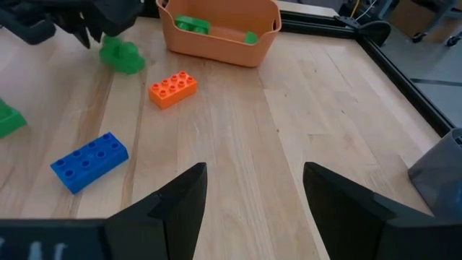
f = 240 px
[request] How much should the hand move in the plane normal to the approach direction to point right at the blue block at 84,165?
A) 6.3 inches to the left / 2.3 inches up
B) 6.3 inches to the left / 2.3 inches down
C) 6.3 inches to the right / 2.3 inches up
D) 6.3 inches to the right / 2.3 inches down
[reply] B)
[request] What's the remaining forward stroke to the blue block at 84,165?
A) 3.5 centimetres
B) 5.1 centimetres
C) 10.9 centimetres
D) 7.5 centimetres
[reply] C)
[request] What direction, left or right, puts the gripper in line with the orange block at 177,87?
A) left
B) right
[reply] A)
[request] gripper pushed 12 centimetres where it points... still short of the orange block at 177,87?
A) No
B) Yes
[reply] B)
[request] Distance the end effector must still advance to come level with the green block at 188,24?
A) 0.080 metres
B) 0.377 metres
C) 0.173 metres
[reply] B)
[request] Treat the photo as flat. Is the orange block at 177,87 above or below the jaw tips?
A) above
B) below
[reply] A)
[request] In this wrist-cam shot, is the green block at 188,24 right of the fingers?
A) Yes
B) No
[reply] B)
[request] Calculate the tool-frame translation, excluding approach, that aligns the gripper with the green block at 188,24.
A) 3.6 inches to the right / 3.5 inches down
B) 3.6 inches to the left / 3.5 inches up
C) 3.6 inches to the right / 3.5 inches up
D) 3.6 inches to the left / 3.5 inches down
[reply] B)
